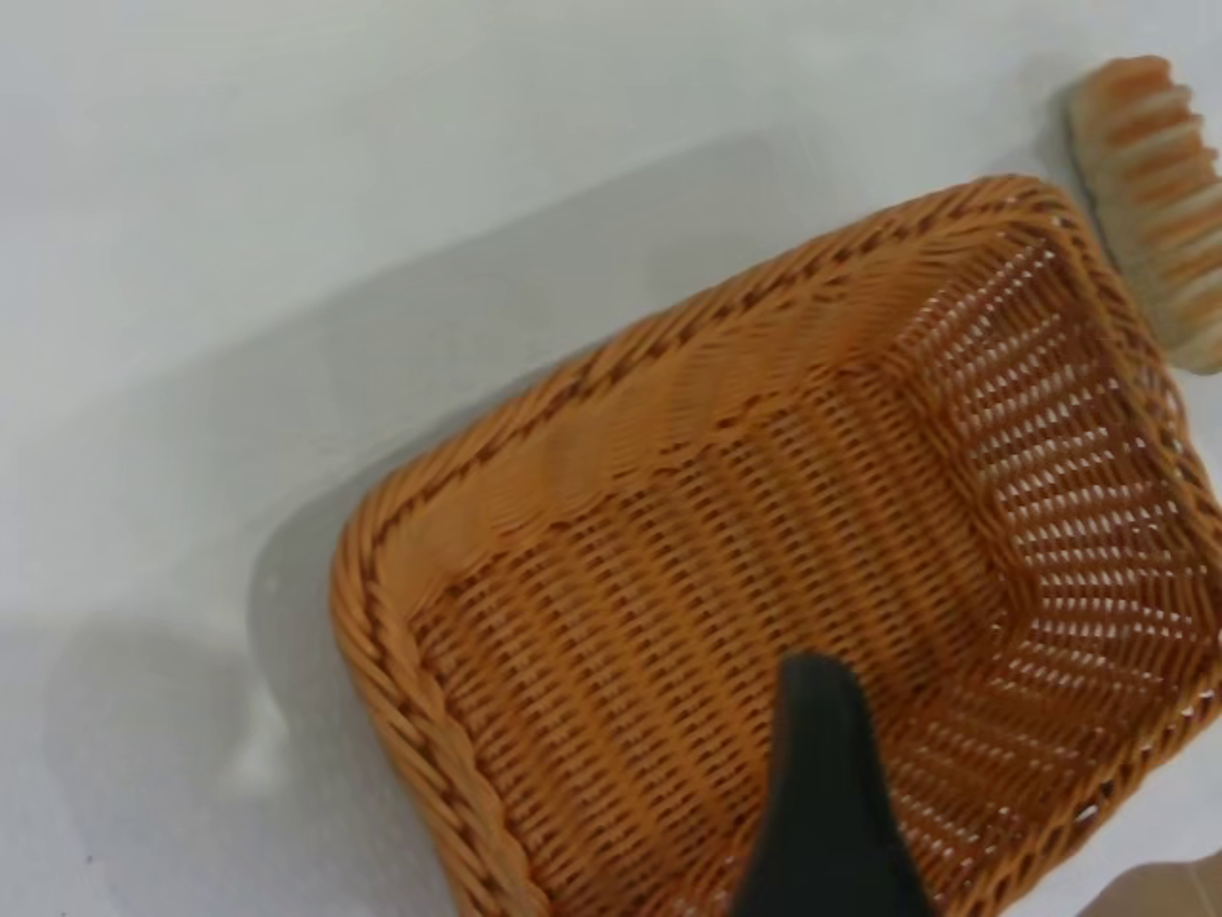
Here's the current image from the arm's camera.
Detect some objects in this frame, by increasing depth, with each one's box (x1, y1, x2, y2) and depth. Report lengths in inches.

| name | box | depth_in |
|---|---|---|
| brown wicker basket | [332, 178, 1222, 917] | 18.6 |
| light brown object | [1069, 57, 1222, 373] | 20.8 |

